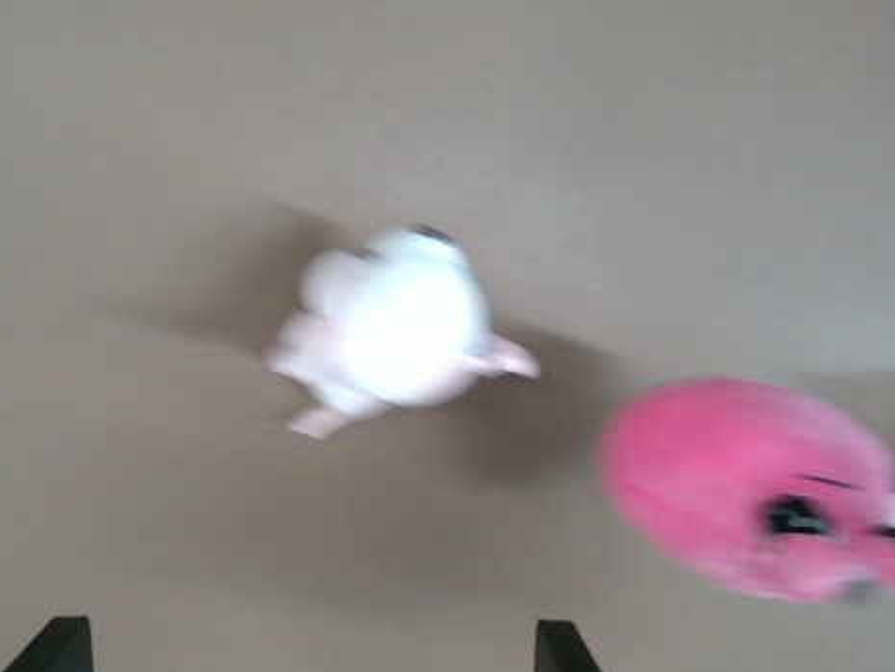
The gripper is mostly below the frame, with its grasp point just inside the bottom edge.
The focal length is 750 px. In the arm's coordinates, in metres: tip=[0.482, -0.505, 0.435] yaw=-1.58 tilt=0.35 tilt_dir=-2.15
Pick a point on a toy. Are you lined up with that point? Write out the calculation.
Toy: pixel (390, 332)
Spot straight below the gripper: (176, 316)
Gap right in the image ≈ 0.115 m
Gap up in the image ≈ 0.011 m, after correcting for the viewing angle (in raw pixels, the point is below the landing spot)
Image right, in the arm's axes = (cos(yaw), sin(yaw)) = (cos(-1.58), sin(-1.58)) = (-0.009, -1.000)
Image up, in the arm's axes = (-sin(yaw), cos(yaw)) = (1.000, -0.009)
Move = gap right × image right + gap up × image up = 0.115 × (-0.009, -1.000) + 0.011 × (1.000, -0.009) = (0.010, -0.115) m
Target = tip + move = (0.482, -0.505) + (0.010, -0.115) = (0.492, -0.620) m
Length of the move = √(0.010² + (-0.115)²) = 0.115 m
Lined up (within 0.02 m)? 0.115 ≥ 0.02, so no
